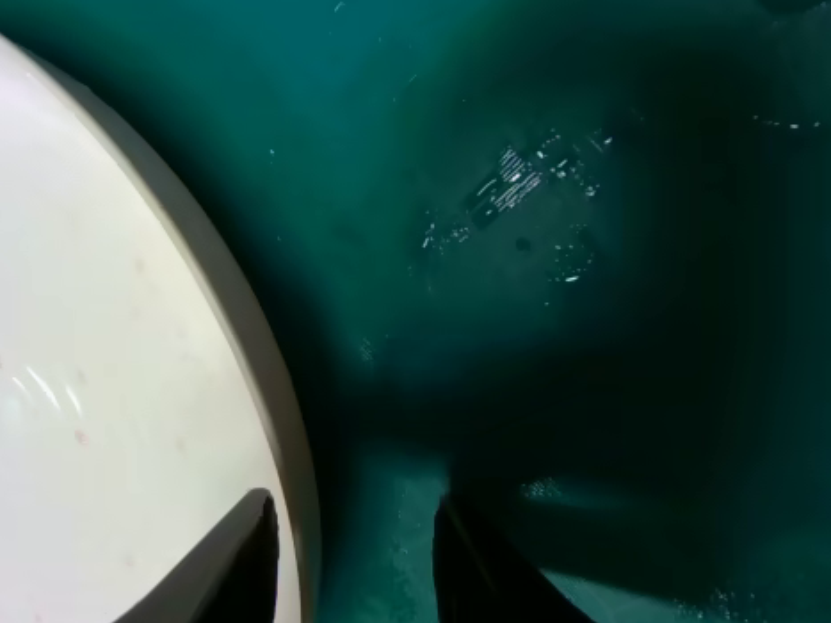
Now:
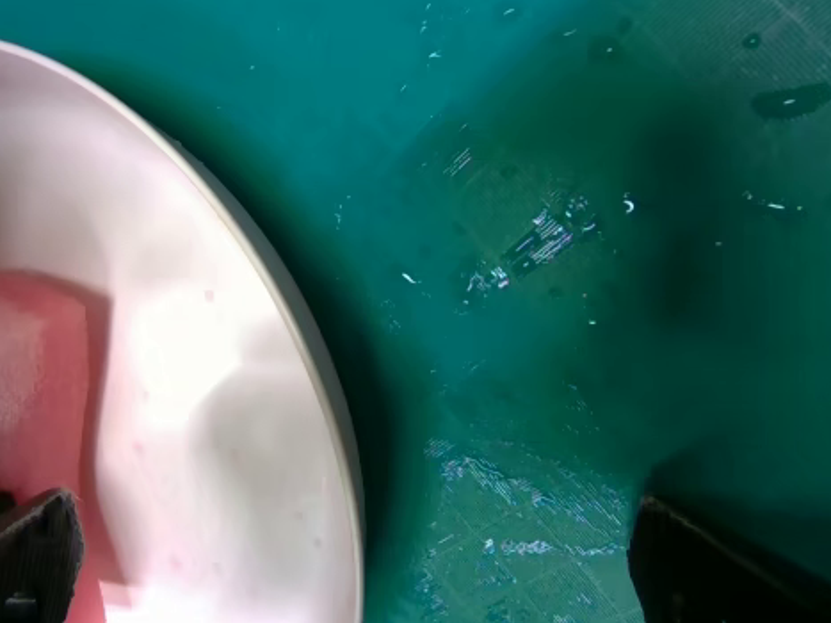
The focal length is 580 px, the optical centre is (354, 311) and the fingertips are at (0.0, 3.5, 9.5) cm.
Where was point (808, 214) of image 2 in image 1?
[828, 130]
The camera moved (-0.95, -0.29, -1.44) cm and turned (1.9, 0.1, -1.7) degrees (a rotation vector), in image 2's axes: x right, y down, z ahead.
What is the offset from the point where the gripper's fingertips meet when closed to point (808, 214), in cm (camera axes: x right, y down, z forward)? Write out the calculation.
Same point in image 1: (828, 130)
Lens distortion: small
Corrected for the turn = (828, 130) rotated by (-1.9, -0.1, 1.7) degrees = (827, 165)
Shift in y = 165 - 214 = -49 px
Pixels from centre = 165 - 311 = -146 px
Depth = (focal length · move down - pixels from centre · move ahead) / shift = (580 · (-0.29) - (-146) · (-1.44)) / (-49) = (-168.2 - 210.24) / (-49) = -378.44 / (-49) = 7.7 cm
Right of the camera = (x - centre x) · depth / focal length = (808 - 354) · 7.7 / 580 = 6.0 cm
Down from the camera = (y - centre y) · depth / focal length = (214 - 311) · 7.7 / 580 = -1.3 cm
From the fingertips = (right, down, depth) - fingertips = (6.0, -1.3, 7.7) - (0.0, 3.5, 9.5) = (6.0, -4.8, -1.8) cm
Between the fingers? no
